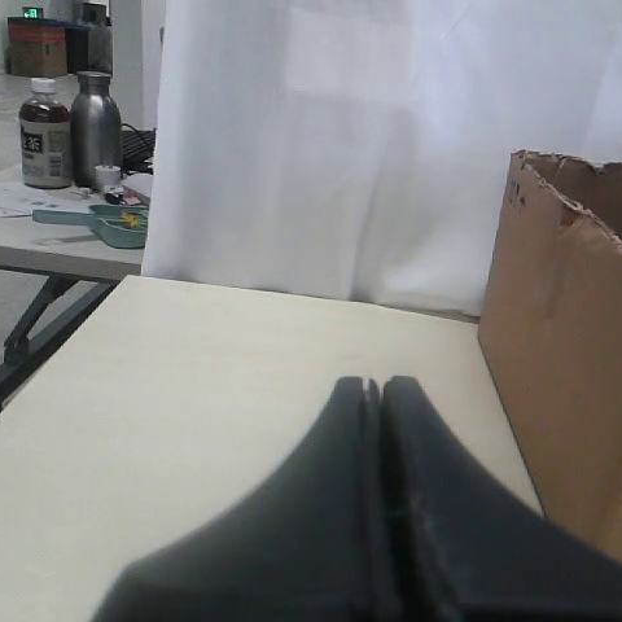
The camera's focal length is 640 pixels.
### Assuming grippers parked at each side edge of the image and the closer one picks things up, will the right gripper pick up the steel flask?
no

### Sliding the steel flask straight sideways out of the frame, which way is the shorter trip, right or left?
left

